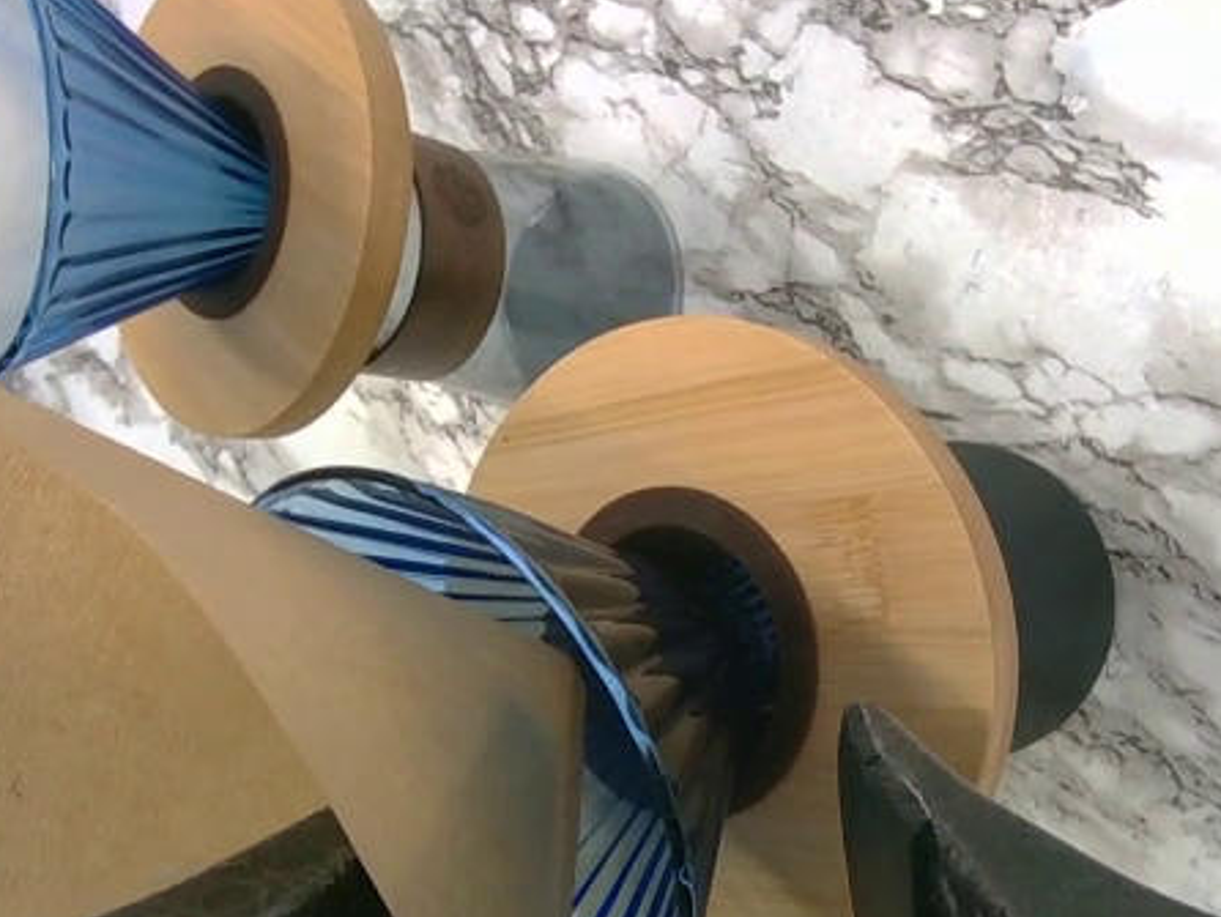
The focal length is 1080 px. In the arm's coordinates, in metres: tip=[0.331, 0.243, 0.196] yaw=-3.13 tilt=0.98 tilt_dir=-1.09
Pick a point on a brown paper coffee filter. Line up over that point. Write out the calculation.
Brown paper coffee filter: pixel (108, 674)
Where the gripper would land: (802, 694)
Gap right in the image ≈ -0.031 m
Gap up in the image ≈ 0.011 m
Image right, in the arm's axes = (cos(yaw), sin(yaw)) = (cos(-3.13), sin(-3.13)) = (-1.000, -0.012)
Image up, in the arm's axes = (-sin(yaw), cos(yaw)) = (0.012, -1.000)
Move = gap right × image right + gap up × image up = -0.031 × (-1.000, -0.012) + 0.011 × (0.012, -1.000) = (0.031, -0.011) m
New position = tip + move = (0.331, 0.243) + (0.031, -0.011) = (0.362, 0.232) m
Distance to move = √(0.031² + (-0.011)²) = 0.033 m
Lined up before moving (within 0.02 m)? 0.033 ≥ 0.02, so no
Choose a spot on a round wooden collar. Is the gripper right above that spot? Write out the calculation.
Round wooden collar: pixel (740, 411)
Where the gripper would land: (802, 694)
Gap right in the image ≈ -0.011 m
Gap up in the image ≈ 0.047 m
Image right, in the arm's axes = (cos(yaw), sin(yaw)) = (cos(-3.13), sin(-3.13)) = (-1.000, -0.012)
Image up, in the arm's axes = (-sin(yaw), cos(yaw)) = (0.012, -1.000)
Move = gap right × image right + gap up × image up = -0.011 × (-1.000, -0.012) + 0.047 × (0.012, -1.000) = (0.012, -0.047) m
New position = tip + move = (0.331, 0.243) + (0.012, -0.047) = (0.343, 0.196) m
Distance to move = √(0.012² + (-0.047)²) = 0.049 m
Lined up (within 0.02 m)? 0.049 ≥ 0.02, so no
